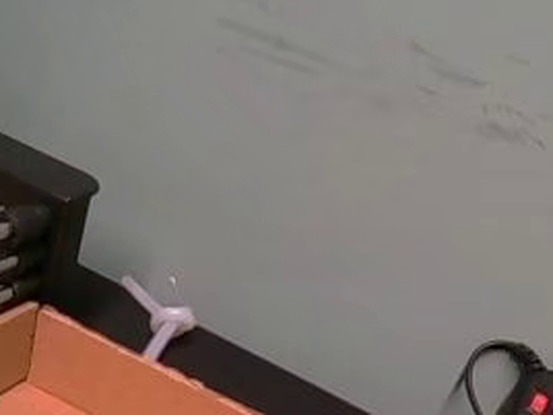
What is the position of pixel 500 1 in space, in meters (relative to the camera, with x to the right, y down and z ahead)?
(0.100, -0.092, 0.367)

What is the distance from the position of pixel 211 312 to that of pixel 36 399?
125mm

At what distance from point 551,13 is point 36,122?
0.964ft

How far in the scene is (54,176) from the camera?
1.243ft

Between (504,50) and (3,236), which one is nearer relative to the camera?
(3,236)

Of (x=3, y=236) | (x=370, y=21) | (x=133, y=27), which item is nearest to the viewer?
(x=3, y=236)

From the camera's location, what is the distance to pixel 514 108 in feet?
1.221

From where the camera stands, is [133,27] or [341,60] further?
[133,27]

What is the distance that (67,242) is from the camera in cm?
37.3

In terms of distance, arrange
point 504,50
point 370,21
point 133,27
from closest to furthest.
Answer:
point 504,50, point 370,21, point 133,27

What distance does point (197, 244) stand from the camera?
1.535ft

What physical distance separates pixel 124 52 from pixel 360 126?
13.6cm

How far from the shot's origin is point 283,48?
419 millimetres

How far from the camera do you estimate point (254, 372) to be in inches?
17.20

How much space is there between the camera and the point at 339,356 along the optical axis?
0.442 metres

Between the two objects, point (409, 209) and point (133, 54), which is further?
point (133, 54)

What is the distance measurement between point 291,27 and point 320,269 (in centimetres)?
12.2

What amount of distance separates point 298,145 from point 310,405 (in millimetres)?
134

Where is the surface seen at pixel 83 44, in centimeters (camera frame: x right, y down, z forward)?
(-10.0, -8.5, 47.3)

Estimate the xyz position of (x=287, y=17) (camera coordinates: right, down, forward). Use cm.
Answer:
(0.7, -9.1, 41.5)

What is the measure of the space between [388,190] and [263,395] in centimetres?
12.3

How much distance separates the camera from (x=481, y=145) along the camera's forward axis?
38.3cm

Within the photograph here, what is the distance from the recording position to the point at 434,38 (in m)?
0.383
